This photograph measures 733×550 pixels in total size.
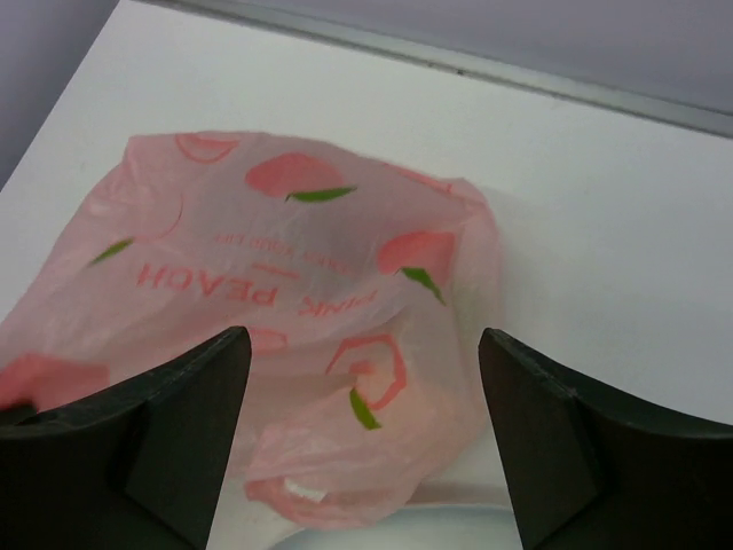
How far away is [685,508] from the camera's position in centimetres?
5.6

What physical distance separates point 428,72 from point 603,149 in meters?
0.185

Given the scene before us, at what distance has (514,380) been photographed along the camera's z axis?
0.365 feet

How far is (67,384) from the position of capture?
9.60 inches

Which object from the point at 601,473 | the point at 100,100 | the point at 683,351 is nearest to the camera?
the point at 601,473

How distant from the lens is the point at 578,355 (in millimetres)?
364

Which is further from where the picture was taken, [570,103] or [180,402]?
[570,103]

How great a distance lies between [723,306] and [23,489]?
0.435m

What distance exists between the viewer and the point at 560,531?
86mm

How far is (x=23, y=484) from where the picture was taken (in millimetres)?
52

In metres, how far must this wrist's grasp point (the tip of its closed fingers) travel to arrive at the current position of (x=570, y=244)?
0.307

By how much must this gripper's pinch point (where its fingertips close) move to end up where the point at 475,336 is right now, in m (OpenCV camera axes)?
(0.089, 0.030, 0.199)

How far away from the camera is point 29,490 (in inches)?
2.11

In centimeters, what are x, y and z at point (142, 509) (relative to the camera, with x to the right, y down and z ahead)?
(-3.9, 4.1, 7.8)

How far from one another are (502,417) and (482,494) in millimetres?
260

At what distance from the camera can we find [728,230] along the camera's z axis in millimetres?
358

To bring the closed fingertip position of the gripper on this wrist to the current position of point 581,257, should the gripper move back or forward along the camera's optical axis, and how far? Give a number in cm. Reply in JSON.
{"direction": "forward", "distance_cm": 23.8}

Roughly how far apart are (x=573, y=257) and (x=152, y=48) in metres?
0.531

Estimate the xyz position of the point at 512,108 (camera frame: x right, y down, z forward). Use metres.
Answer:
(0.143, -0.159, 0.431)

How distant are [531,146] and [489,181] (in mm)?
51

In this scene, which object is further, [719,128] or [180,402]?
[719,128]

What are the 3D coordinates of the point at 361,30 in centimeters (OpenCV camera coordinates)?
(-0.3, -26.6, 49.0)

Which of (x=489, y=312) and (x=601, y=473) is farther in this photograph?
(x=489, y=312)

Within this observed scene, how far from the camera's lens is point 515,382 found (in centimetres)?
11.0

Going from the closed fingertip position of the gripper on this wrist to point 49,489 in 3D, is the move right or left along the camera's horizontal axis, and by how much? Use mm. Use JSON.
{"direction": "left", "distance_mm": 37}

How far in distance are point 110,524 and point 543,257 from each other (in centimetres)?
38.4

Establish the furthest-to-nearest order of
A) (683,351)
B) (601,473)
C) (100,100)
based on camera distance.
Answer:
1. (100,100)
2. (683,351)
3. (601,473)
